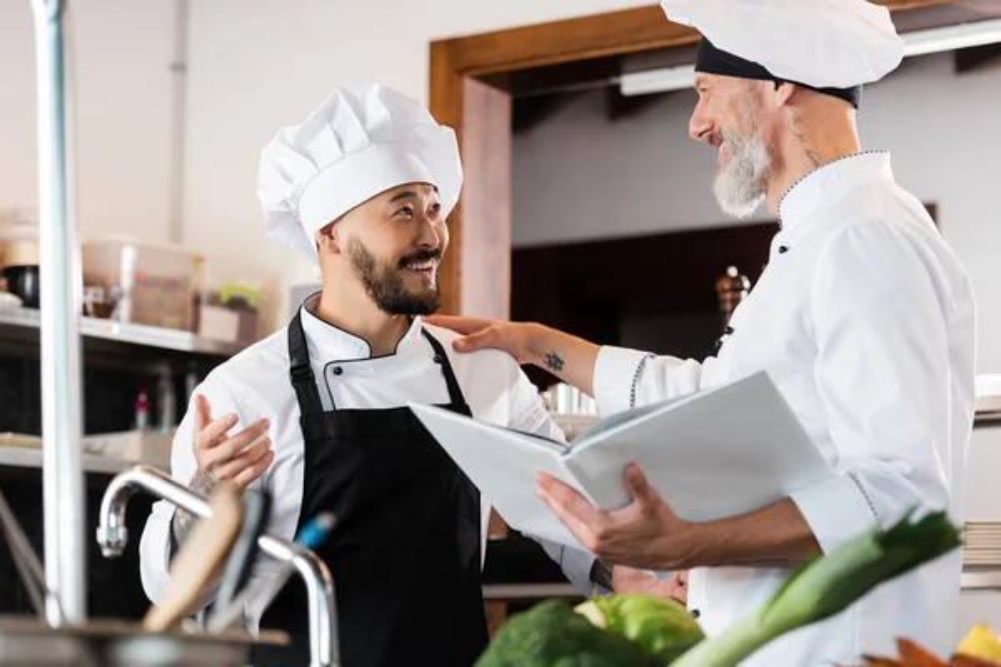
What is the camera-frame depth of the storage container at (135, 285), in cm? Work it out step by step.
Opposite edges: (83, 285), (201, 285)
Actual size parallel to the image plane ~ 23.3 cm
Size in pixels = 201 - 83 = 118 px
Focal length ~ 2350 px
Distance from the camera = focal length * actual size / size in pixels = 2350 * 23.3 / 118 = 464.0 cm
